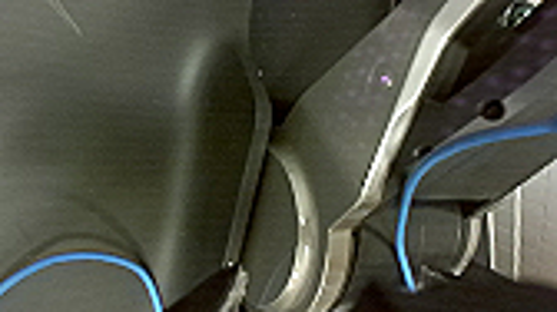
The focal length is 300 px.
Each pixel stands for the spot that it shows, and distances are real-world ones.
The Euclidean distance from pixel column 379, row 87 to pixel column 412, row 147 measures 3.2 cm.
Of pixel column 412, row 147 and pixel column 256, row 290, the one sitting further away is pixel column 256, row 290.
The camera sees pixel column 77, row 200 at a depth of 16.5 cm.
